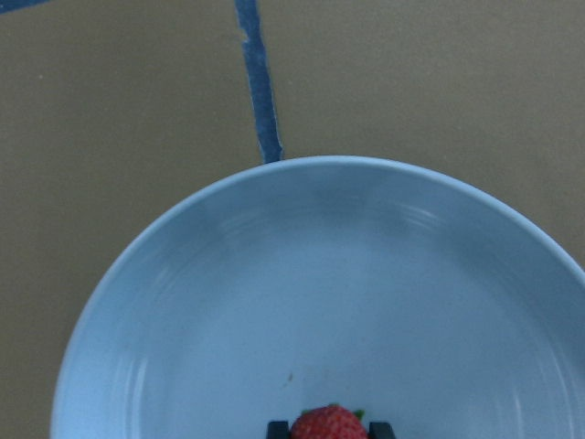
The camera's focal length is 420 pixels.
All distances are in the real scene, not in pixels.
How far apart, point to point, are pixel (166, 192) and pixel (278, 237)?
Answer: 2.1 inches
From this vantage point, how far off is pixel (166, 192)?
Answer: 7.1 inches
what is distance of pixel (127, 132) to the camera
Answer: 7.3 inches
Is it more than 5 inches from the camera to pixel (240, 369)?
Answer: yep
Pixel (25, 316) closer than 10 inches to the lens?
Answer: yep
